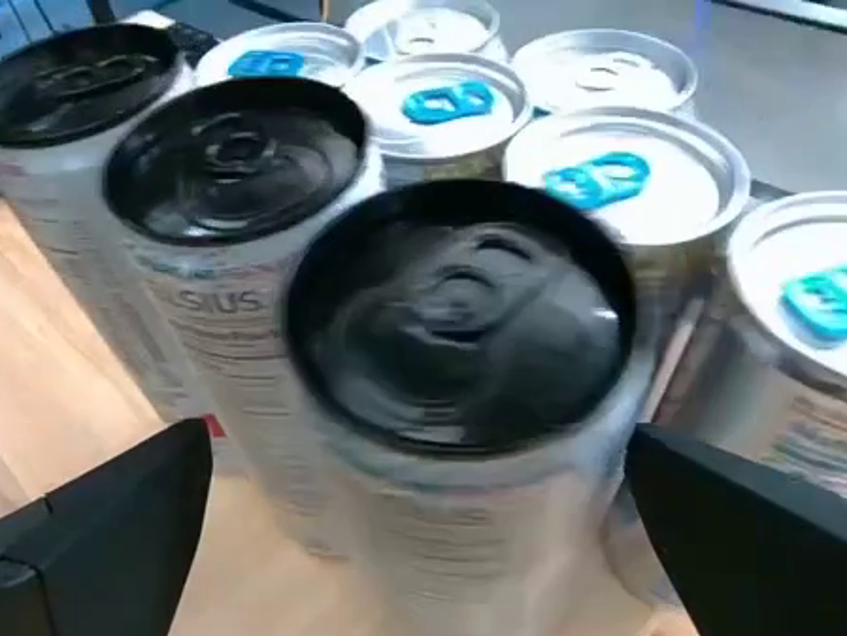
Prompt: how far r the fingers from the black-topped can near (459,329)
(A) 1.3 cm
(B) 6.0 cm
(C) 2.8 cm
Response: C

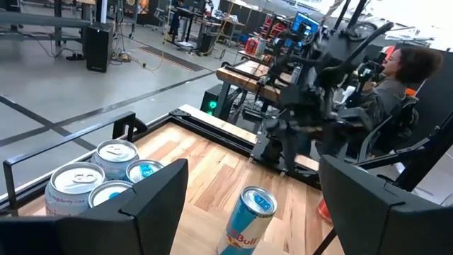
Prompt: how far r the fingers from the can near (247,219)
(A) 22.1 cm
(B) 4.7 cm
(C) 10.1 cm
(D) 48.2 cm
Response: A

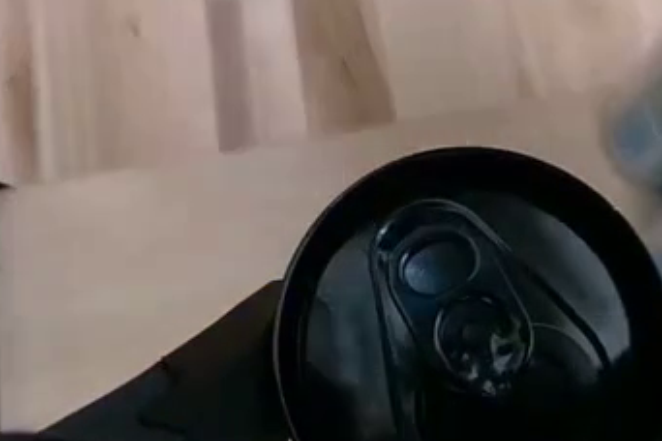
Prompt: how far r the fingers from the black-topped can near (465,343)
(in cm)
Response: 2.2 cm

